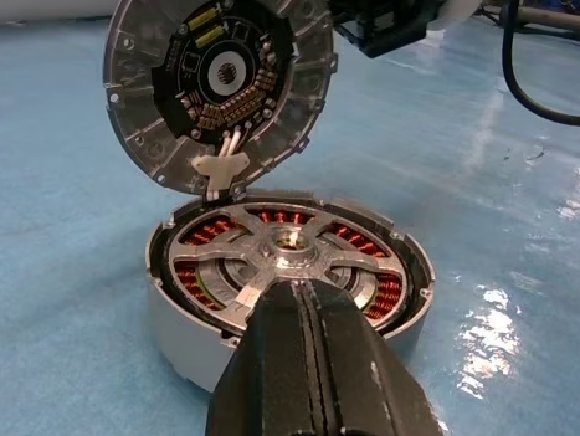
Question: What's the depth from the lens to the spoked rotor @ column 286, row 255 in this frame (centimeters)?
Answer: 15.6 centimeters.

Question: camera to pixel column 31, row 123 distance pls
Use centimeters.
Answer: 31.3 centimeters.

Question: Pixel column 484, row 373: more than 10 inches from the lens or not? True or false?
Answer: False.

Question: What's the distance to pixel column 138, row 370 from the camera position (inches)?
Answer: 6.2 inches.

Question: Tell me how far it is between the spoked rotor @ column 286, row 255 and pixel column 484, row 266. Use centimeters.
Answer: 13.1 centimeters.

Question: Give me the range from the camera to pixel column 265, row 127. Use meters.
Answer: 0.190 meters.

